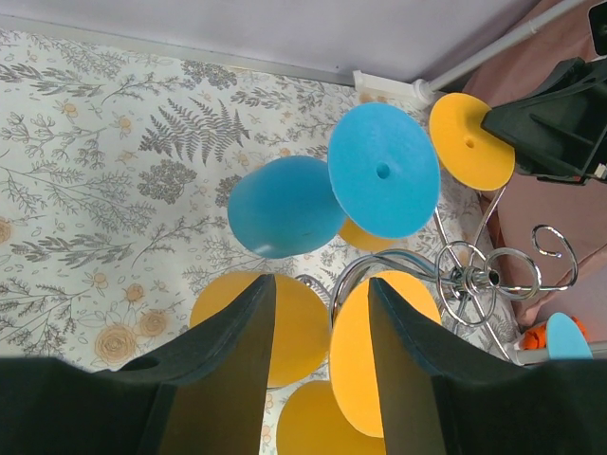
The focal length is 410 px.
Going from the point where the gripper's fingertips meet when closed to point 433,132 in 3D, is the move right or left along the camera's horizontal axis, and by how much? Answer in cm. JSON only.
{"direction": "right", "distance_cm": 8.2}

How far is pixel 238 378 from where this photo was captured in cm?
8.6

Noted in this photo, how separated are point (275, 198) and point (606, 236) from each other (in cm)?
52.8

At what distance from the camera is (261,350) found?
115 millimetres

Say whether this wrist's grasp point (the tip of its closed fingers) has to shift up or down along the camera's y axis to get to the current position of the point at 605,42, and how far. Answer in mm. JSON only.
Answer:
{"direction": "up", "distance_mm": 172}

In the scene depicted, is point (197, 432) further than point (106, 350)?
No

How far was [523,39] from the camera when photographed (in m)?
0.662

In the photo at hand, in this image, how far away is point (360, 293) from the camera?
17.9 centimetres

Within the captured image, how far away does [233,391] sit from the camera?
0.083m

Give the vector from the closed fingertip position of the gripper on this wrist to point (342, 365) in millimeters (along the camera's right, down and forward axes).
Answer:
(9, 37, 20)

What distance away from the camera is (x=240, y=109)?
2.000 feet

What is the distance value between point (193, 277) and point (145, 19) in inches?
13.41

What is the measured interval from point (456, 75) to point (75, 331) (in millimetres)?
748

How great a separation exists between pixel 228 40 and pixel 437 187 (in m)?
0.498

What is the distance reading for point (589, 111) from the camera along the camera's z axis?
274 mm

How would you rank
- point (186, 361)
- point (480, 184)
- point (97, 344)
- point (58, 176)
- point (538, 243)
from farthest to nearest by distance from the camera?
point (538, 243)
point (58, 176)
point (97, 344)
point (480, 184)
point (186, 361)

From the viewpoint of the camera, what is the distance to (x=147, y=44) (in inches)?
22.24

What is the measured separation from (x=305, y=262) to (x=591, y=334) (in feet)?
2.003

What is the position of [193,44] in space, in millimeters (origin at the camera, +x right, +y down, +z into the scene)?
(-158, -266, 601)

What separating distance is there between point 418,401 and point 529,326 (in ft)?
2.827

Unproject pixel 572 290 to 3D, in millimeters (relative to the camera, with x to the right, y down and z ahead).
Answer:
(542, 127, 781)

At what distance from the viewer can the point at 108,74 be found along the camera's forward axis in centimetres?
52.2

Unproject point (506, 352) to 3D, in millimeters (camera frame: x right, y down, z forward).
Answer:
(370, 227, 713)

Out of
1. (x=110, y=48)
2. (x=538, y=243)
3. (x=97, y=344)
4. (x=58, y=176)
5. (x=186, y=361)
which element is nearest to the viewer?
(x=186, y=361)

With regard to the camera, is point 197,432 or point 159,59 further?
point 159,59

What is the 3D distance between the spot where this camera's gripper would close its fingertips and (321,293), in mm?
444
